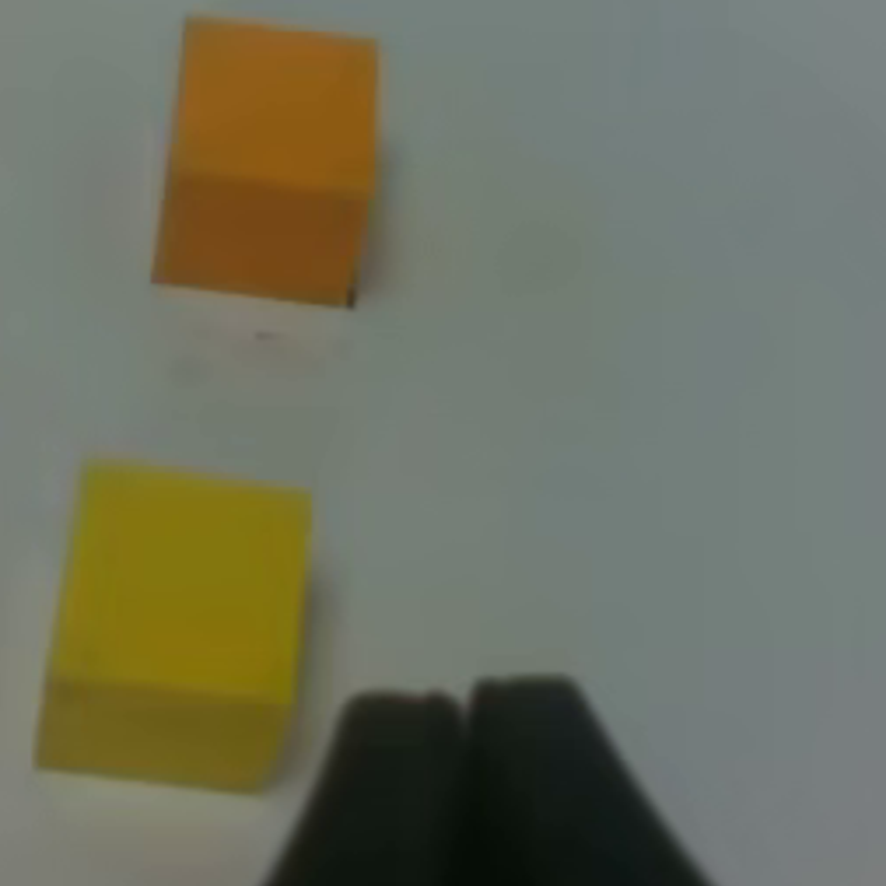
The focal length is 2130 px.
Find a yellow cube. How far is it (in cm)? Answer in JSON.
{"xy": [176, 621], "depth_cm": 35.7}
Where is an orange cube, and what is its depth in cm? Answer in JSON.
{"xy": [274, 159], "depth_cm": 41.7}
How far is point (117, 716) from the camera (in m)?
0.360
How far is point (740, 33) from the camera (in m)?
0.526
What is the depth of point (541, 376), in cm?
44.9
